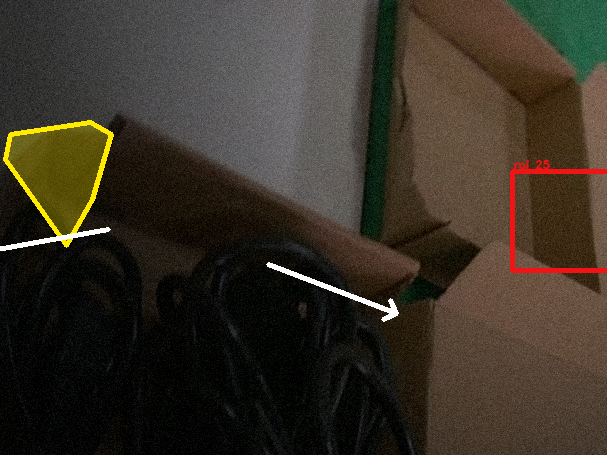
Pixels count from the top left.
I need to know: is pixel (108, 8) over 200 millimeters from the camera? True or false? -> True
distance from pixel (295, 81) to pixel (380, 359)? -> 194 millimeters
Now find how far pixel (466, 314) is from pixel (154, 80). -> 216 millimeters
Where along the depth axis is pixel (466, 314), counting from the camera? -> 331 millimeters
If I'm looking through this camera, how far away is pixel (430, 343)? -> 312 millimeters
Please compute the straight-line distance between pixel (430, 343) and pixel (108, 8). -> 251 millimeters
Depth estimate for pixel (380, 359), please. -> 290 millimeters
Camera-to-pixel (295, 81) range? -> 390 millimeters
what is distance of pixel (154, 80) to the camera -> 322 millimeters
